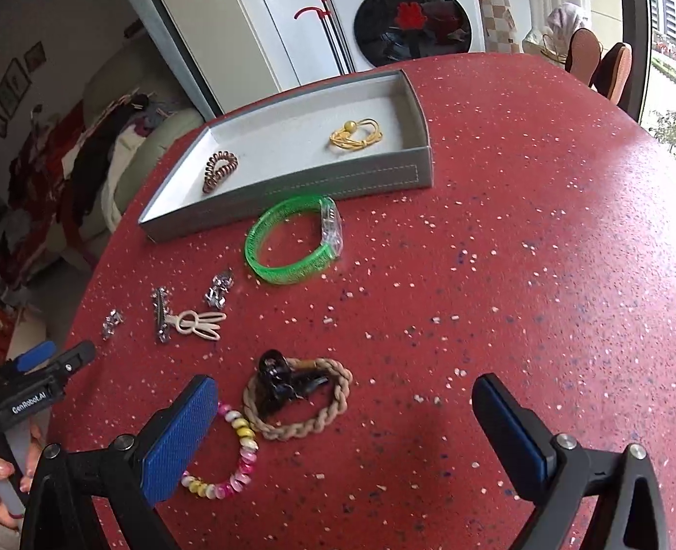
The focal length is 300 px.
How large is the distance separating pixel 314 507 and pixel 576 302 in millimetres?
178

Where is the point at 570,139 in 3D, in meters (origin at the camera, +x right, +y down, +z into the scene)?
(0.224, -0.136, 0.208)

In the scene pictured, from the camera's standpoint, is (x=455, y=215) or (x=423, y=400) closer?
(x=423, y=400)

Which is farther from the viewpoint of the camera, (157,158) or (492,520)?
(157,158)

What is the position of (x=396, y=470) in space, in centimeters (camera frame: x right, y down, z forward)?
(2.7, 8.9, 11.6)

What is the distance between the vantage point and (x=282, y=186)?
0.730 ft

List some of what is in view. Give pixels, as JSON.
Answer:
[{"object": "braided band", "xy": [303, 406]}]

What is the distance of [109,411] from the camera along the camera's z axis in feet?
0.60

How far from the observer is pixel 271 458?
0.443 feet

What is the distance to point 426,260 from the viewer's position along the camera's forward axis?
0.18m

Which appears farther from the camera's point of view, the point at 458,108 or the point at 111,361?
the point at 458,108

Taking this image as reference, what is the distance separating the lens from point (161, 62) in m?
1.02

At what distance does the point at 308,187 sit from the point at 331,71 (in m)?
1.28

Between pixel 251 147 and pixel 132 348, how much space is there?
26.8 centimetres

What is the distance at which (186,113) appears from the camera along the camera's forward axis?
99.4 cm

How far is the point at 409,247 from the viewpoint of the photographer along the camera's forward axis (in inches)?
7.44

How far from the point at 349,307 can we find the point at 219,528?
15.5cm

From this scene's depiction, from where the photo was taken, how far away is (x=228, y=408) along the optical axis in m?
0.15
